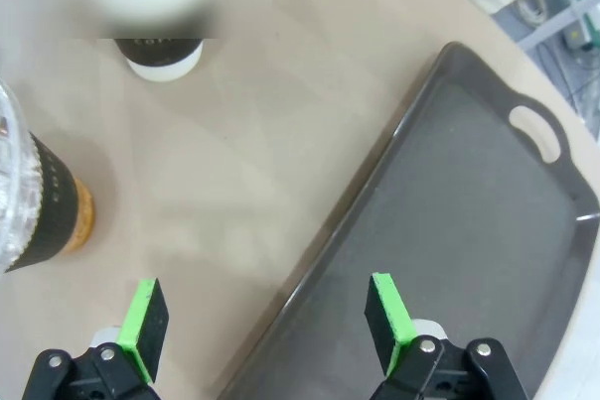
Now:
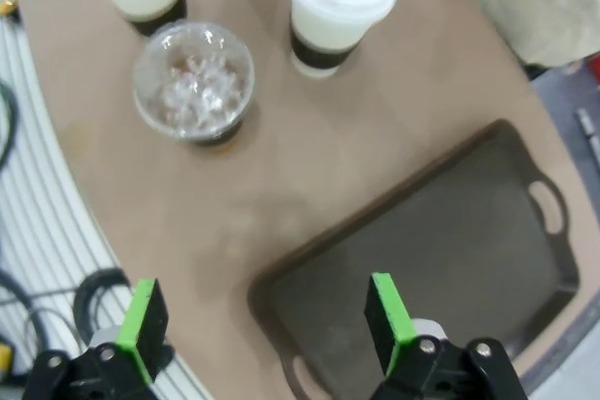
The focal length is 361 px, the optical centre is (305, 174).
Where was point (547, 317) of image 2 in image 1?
[580, 259]
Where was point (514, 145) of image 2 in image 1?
[475, 71]
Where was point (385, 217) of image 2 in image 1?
[349, 239]
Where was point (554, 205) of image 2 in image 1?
[546, 129]
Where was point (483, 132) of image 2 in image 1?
[435, 67]
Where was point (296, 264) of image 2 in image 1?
[252, 358]
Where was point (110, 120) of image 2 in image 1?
out of view
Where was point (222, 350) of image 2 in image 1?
out of view
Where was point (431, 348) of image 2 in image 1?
on the gripper
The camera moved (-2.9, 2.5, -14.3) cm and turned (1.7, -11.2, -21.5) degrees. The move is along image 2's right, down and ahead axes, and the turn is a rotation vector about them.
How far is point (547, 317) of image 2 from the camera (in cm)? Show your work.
Match in image 1: (580, 259)
Lens distortion: too large to triangulate
Depth by eye ~ 39.1 cm
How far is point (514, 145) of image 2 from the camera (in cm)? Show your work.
Match in image 1: (475, 71)
Lens distortion: too large to triangulate
Depth by eye ~ 41.2 cm
